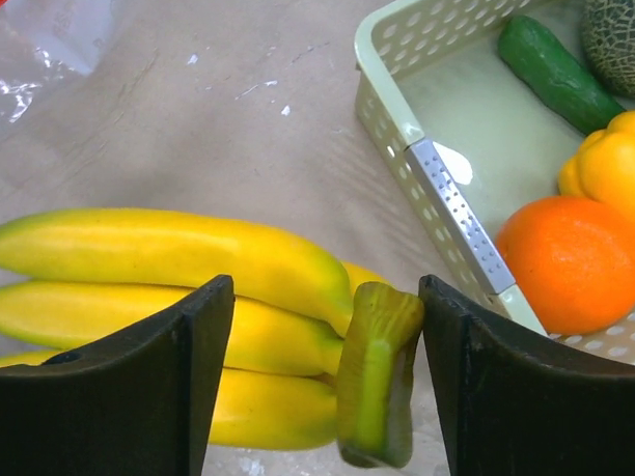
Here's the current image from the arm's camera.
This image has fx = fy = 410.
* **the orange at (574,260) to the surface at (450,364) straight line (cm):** 12.9
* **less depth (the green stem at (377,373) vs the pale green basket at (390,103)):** green stem
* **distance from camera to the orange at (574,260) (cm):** 19.8
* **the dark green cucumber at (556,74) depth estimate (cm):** 25.5
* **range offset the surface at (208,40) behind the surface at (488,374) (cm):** 19.2
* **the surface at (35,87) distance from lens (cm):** 26.8
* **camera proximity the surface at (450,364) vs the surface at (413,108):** surface at (450,364)
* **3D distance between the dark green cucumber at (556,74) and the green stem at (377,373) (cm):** 24.4
